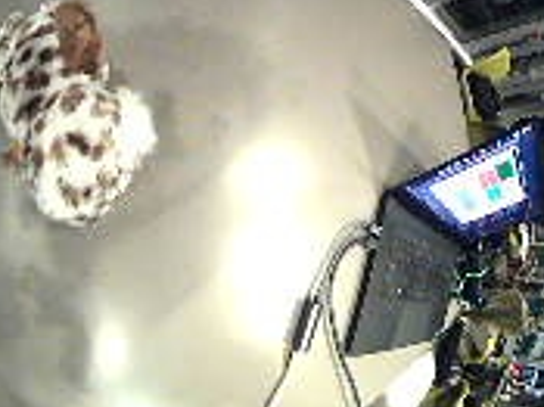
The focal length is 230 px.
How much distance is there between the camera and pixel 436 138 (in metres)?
0.461

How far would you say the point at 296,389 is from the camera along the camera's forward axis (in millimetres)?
250

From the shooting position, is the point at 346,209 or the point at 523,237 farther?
the point at 523,237

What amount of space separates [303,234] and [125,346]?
0.702 feet

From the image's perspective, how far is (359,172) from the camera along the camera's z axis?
31.6cm

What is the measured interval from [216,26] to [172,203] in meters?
0.195

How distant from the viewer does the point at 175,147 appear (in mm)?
204

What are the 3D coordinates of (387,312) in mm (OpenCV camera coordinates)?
(176, 174, 316)

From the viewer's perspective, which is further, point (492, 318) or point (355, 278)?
point (492, 318)

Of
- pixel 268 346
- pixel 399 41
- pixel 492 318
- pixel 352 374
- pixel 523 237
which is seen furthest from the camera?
pixel 523 237

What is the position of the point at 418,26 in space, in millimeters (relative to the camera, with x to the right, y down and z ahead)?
(389, -510, 470)

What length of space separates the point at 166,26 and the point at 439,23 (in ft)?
8.285

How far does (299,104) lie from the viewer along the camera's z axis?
0.270m

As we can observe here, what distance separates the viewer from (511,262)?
3.133 ft

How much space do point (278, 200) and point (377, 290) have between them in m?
0.203

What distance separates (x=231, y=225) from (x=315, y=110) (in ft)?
0.578

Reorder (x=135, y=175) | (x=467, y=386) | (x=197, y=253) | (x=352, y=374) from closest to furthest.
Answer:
(x=135, y=175)
(x=197, y=253)
(x=352, y=374)
(x=467, y=386)

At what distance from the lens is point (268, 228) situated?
246mm

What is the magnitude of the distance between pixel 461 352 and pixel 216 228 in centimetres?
326.4

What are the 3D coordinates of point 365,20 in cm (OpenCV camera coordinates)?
(16.2, -35.2, 34.6)

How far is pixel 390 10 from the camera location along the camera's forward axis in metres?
0.398

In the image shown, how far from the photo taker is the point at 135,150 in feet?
0.424

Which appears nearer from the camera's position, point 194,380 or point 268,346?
point 194,380
